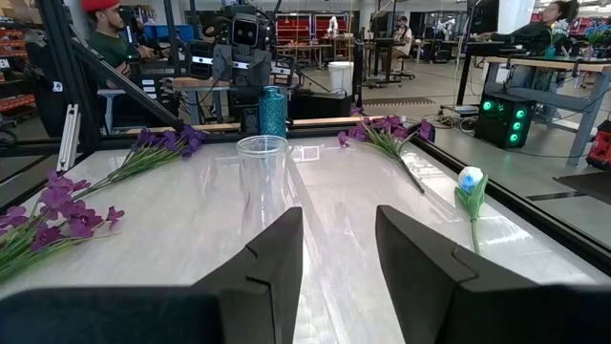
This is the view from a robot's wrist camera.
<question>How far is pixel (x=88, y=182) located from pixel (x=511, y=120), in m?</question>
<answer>3.710</answer>
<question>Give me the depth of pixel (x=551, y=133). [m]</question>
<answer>3.578</answer>
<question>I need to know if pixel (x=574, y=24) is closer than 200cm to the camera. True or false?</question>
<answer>false</answer>
